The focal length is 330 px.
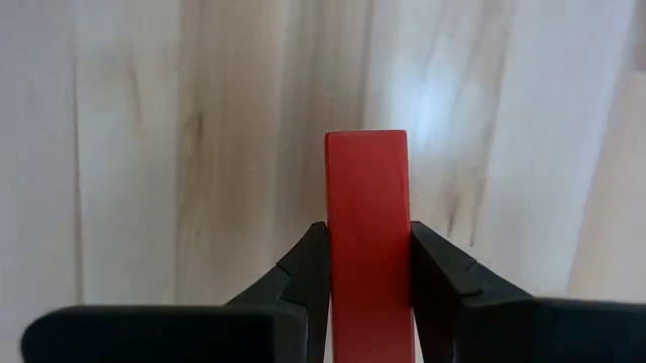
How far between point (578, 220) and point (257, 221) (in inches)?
5.31

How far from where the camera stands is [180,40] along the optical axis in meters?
0.131

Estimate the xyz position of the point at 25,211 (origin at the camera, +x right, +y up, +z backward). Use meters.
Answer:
(-0.134, -0.012, -0.144)

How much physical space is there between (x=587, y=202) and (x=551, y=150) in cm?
2.7

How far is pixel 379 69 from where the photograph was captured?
0.129 m

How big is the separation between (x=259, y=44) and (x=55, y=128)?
9.5 cm

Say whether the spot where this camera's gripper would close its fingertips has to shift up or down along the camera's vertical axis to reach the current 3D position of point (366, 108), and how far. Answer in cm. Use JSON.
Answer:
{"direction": "up", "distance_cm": 4.9}

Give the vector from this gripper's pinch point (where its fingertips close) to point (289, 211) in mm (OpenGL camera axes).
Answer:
(-27, 7, -30)

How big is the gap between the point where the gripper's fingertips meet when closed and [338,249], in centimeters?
2.2

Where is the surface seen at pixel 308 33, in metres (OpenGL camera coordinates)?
(-0.007, 0.059, -0.128)

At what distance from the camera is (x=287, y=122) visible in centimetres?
13.4

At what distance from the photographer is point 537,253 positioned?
138mm

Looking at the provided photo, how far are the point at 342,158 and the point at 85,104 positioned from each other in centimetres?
11.8

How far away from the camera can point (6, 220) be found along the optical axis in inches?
5.70

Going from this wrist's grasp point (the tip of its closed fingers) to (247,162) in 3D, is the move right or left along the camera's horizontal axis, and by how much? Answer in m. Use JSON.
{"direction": "left", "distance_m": 0.044}

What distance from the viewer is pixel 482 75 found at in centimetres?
12.8

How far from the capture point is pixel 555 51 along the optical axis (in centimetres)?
12.6

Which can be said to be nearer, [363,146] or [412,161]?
[363,146]

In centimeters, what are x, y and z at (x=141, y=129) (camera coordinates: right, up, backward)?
(-7.8, 2.3, -13.7)

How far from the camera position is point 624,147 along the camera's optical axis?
130mm

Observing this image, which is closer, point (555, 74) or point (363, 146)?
point (363, 146)

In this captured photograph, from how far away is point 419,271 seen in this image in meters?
0.080

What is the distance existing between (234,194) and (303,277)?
0.261ft

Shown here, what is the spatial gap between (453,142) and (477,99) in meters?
0.019
